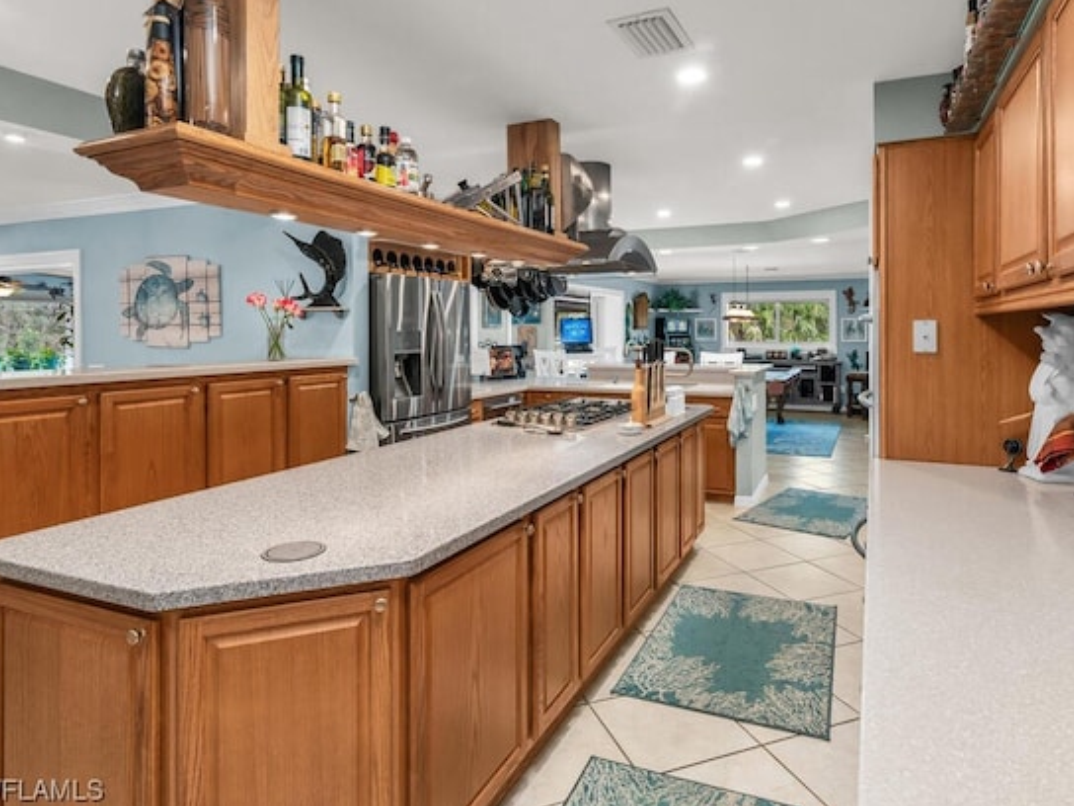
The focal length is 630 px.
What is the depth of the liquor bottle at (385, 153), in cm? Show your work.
Edges: (385, 126), (385, 186)
Real size ≈ 21.6 cm
Size in pixels = 186 - 126 = 60 px
Distance from the camera = focal length × real size / size in pixels = 630 × 21.6 / 60 = 226.8 cm
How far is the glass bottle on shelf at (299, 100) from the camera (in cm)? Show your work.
Edges: (298, 54), (297, 157)
Real size ≈ 30.6 cm
Size in pixels = √((298 - 297)² + (157 - 54)²) = 103 px
Distance from the camera = focal length × real size / size in pixels = 630 × 30.6 / 103 = 187.2 cm
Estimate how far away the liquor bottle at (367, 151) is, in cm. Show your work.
Edges: (366, 123), (364, 178)
Real size ≈ 19.2 cm
Size in pixels = √((366 - 364)² + (178 - 123)²) = 55 px
Distance from the camera = focal length × real size / size in pixels = 630 × 19.2 / 55 = 219.9 cm
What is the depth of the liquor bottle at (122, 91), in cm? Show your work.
Edges: (131, 48), (132, 131)
Real size ≈ 20.5 cm
Size in pixels = √((132 - 131)² + (131 - 48)²) = 83 px
Distance from the camera = focal length × real size / size in pixels = 630 × 20.5 / 83 = 155.6 cm
